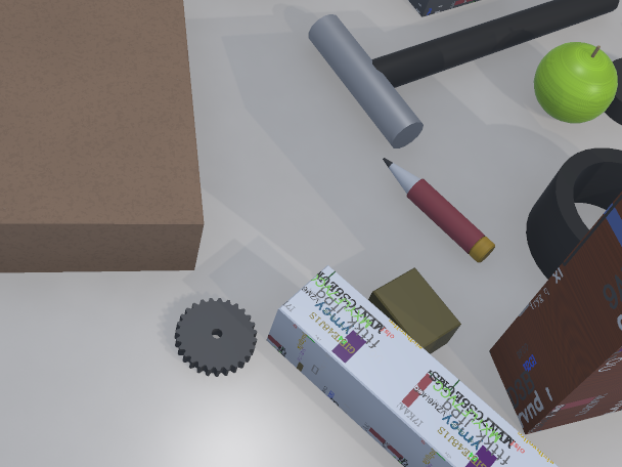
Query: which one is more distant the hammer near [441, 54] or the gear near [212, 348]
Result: That's the hammer.
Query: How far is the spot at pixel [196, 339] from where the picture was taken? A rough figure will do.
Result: Maybe 52 centimeters.
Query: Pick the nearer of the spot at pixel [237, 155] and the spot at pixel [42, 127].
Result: The spot at pixel [42, 127], it seems.
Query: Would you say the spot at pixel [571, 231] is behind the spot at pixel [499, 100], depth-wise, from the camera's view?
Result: no
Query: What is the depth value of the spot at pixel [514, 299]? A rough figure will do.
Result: Its depth is about 59 centimeters.
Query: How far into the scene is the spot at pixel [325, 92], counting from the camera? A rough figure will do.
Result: 65 centimeters.
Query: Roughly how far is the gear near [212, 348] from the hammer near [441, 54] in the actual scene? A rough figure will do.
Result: Close to 29 centimeters.
